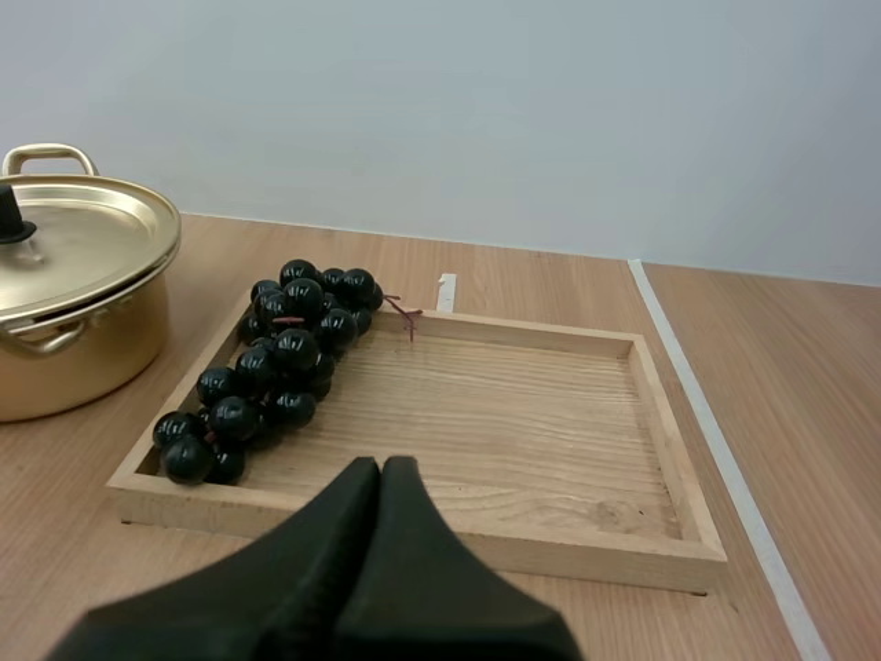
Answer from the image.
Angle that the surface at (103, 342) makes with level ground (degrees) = 75 degrees
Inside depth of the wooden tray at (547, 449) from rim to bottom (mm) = 16 millimetres
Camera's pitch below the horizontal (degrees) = 36 degrees
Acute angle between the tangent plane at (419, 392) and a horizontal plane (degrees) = 1 degree
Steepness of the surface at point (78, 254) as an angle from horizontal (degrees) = 11 degrees
